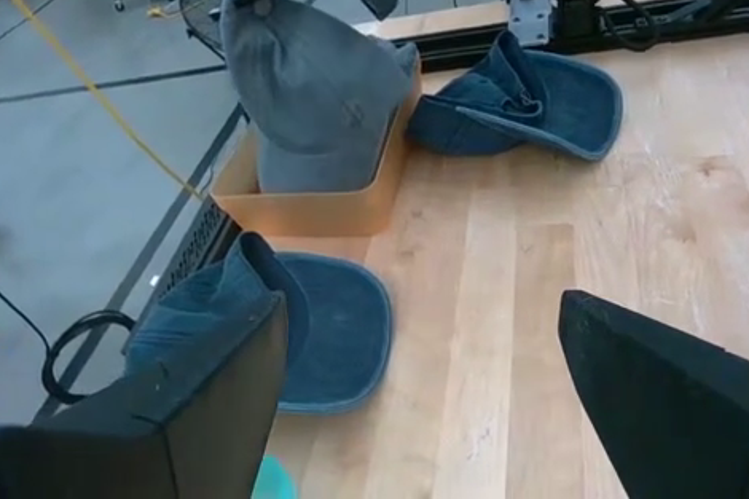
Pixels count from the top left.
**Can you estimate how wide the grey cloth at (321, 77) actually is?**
about 6.3 inches

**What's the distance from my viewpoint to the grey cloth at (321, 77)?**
about 19.6 inches

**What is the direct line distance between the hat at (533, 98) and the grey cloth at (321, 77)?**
about 9.1 inches

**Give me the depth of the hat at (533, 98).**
about 21.9 inches

